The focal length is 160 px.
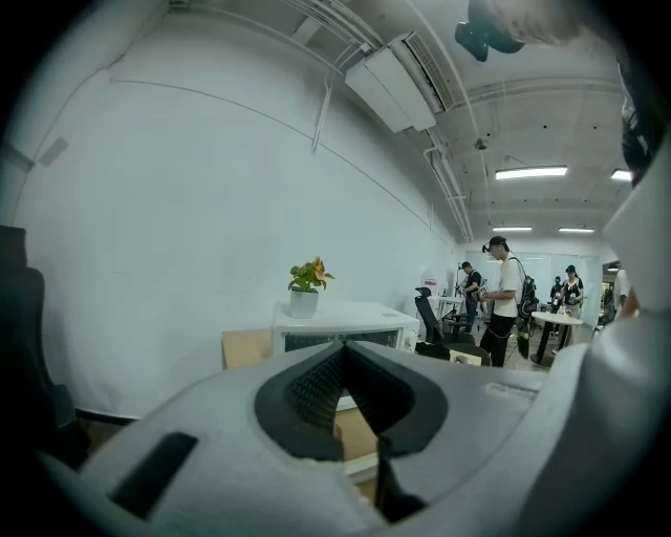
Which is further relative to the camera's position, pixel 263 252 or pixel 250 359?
pixel 263 252

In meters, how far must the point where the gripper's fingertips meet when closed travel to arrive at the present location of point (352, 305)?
0.460

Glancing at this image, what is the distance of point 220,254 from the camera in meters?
0.731

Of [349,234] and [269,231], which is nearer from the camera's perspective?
[269,231]

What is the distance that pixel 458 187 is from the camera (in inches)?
81.89

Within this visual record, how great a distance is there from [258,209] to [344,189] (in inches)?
29.58

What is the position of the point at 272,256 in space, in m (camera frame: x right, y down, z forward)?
(-0.407, -0.062, 0.923)

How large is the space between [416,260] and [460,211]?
1.920 m

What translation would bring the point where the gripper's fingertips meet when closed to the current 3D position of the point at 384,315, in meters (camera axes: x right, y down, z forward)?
(0.137, 0.101, 0.369)

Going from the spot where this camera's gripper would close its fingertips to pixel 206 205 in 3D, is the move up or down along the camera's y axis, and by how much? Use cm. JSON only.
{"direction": "up", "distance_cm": 37.7}

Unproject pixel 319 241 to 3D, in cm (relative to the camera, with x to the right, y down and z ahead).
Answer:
(-14.2, -18.2, 114.2)

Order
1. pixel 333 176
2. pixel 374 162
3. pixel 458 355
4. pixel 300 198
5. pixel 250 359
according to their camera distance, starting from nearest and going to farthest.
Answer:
pixel 250 359, pixel 458 355, pixel 300 198, pixel 333 176, pixel 374 162

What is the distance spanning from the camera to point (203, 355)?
660 millimetres

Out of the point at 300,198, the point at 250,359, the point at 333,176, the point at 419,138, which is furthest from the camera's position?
the point at 419,138

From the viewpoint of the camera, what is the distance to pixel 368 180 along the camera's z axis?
148.0 cm

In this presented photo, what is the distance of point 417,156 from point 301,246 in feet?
9.029

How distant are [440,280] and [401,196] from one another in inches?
95.64

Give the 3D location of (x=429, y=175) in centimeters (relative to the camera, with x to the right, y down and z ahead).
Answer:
(182.5, -183.2, 267.2)

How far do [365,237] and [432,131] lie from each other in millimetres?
1561

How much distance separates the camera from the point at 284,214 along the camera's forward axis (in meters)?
0.959

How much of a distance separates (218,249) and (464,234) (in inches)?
215.82

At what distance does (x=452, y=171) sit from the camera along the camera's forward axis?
1.789 meters

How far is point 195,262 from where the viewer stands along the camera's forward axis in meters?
0.646

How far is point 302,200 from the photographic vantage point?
40.69 inches

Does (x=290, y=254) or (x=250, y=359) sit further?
(x=290, y=254)

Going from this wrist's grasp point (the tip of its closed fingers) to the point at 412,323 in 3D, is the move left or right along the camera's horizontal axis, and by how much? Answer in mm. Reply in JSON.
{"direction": "right", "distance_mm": 213}

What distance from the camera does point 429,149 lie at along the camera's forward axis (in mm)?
1545
